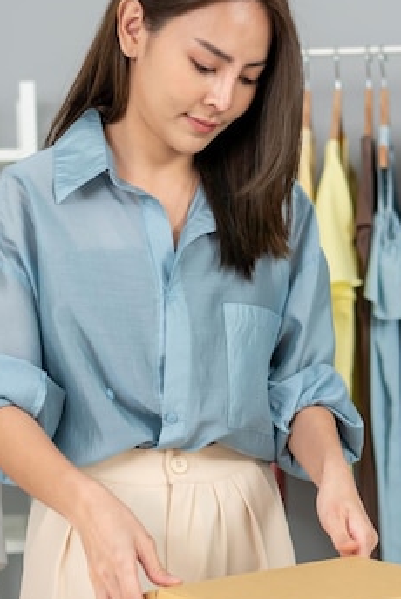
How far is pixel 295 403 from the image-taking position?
1650 millimetres

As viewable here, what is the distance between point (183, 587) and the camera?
123 cm

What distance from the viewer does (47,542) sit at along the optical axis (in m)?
1.59

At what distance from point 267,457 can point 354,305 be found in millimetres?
1311

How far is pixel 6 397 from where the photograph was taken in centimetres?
146

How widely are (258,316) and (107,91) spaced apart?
1.02ft

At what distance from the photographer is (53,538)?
5.20 feet

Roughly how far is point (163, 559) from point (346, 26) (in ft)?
6.32

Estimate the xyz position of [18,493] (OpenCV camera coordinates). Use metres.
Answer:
(-0.41, 0.44, 3.27)

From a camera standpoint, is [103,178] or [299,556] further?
[299,556]

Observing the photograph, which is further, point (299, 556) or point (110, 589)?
point (299, 556)

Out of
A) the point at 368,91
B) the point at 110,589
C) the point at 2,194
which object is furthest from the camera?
the point at 368,91

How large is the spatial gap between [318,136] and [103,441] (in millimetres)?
1862

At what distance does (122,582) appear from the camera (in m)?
1.25

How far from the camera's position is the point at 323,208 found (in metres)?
2.93

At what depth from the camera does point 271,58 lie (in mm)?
1620

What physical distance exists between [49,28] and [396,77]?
816 mm

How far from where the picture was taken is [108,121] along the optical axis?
1661 mm

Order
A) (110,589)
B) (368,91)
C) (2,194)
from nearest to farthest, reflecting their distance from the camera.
(110,589) < (2,194) < (368,91)

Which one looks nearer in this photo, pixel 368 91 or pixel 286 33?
pixel 286 33

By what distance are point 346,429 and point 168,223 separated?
32cm

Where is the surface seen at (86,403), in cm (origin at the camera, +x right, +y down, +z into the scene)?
(-12, 11, 153)

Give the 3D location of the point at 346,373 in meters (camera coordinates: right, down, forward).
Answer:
(0.29, 0.15, 2.88)
